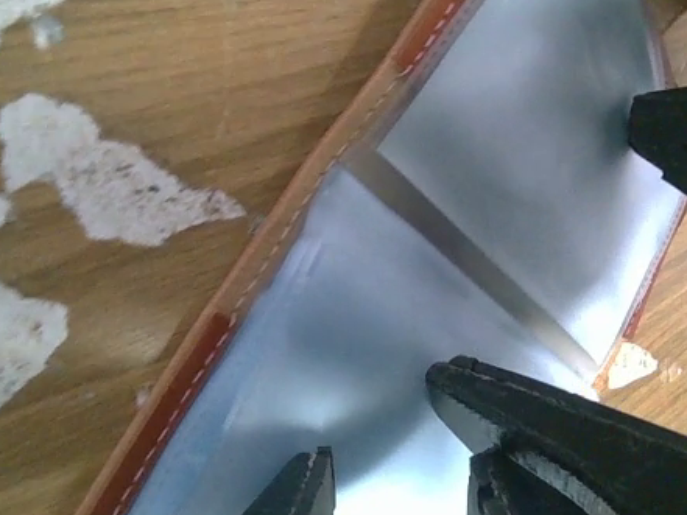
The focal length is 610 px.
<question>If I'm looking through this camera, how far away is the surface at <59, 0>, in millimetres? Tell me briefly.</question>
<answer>72 millimetres, roughly.</answer>
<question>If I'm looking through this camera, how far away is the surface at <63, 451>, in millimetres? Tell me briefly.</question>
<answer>Approximately 81 millimetres.</answer>
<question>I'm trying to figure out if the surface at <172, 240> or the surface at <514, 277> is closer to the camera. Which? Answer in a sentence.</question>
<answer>The surface at <172, 240> is nearer.</answer>
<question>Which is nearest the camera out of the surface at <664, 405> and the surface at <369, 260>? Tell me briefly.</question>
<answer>Looks like the surface at <369, 260>.</answer>
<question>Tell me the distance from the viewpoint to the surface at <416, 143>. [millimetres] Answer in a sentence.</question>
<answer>It's roughly 102 millimetres from the lens.</answer>
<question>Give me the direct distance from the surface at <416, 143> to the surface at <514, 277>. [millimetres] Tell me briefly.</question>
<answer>approx 38 millimetres</answer>
